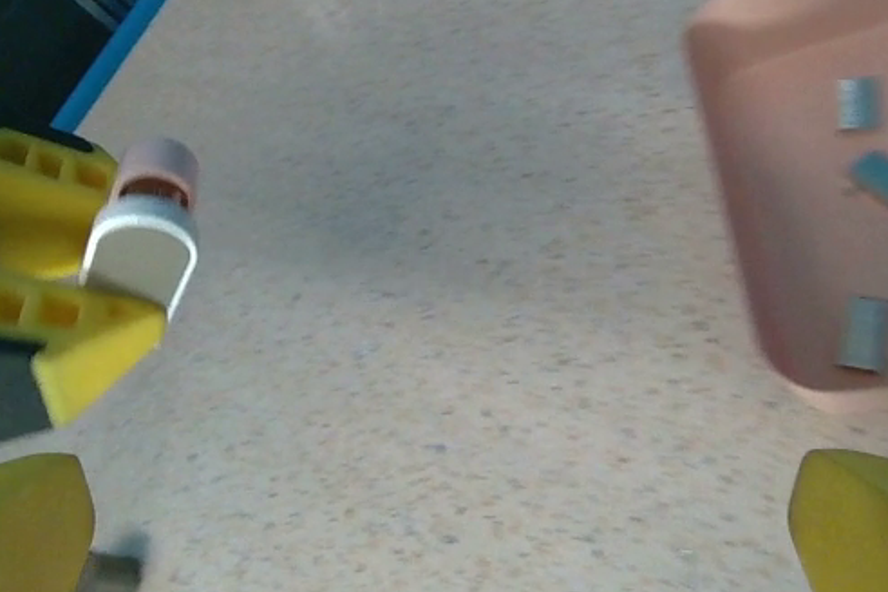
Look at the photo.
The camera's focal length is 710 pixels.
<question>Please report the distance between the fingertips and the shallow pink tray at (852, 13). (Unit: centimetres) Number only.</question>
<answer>30.9</answer>
